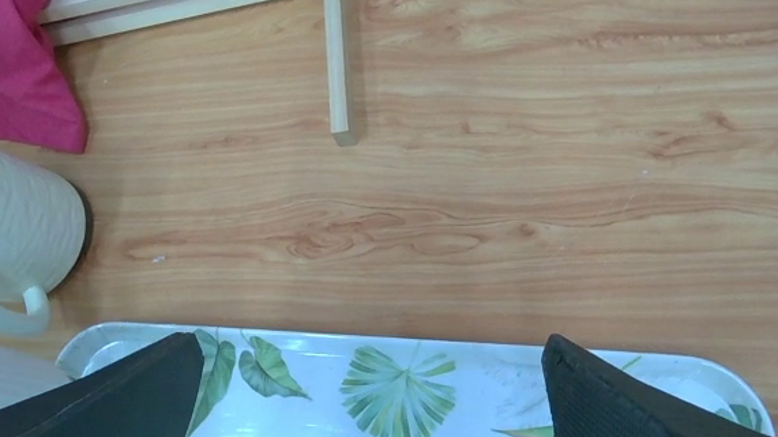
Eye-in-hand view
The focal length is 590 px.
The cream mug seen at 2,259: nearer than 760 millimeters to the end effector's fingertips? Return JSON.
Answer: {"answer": true}
